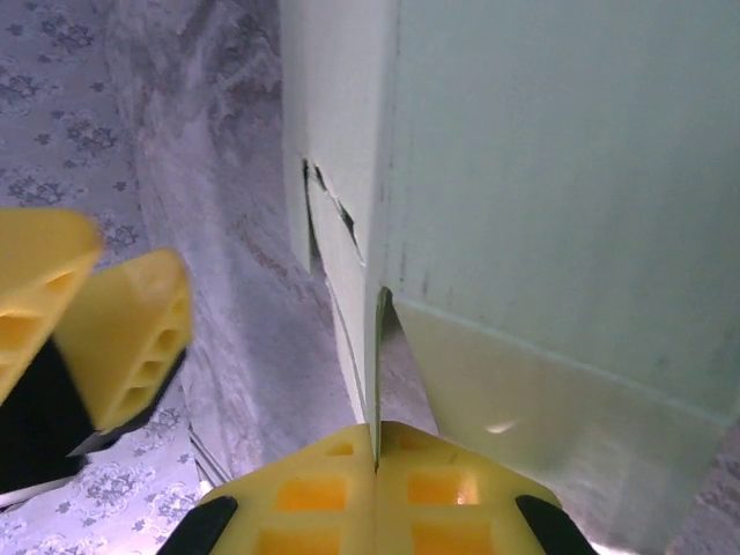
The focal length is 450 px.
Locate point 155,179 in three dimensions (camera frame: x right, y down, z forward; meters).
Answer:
(-0.197, -0.090, 0.410)

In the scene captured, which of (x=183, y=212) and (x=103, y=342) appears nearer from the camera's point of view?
(x=103, y=342)

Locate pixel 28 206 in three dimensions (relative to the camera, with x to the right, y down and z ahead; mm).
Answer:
(-372, -78, 483)

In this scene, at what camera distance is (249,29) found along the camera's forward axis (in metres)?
0.19

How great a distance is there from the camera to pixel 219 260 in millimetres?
298

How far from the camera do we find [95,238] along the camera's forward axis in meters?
0.12

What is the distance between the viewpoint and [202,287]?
0.35 m

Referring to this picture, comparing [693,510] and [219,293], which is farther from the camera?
[219,293]

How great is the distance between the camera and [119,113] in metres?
0.49

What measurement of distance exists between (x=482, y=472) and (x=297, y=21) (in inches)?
5.44

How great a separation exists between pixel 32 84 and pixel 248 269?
1.425 ft

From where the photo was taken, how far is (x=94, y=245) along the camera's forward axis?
117 mm

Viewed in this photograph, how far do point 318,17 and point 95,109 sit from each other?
518 millimetres

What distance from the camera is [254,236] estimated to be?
0.767 ft

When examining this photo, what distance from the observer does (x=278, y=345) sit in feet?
0.78

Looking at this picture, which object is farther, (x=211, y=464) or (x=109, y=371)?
(x=211, y=464)

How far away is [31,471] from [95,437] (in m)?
0.02
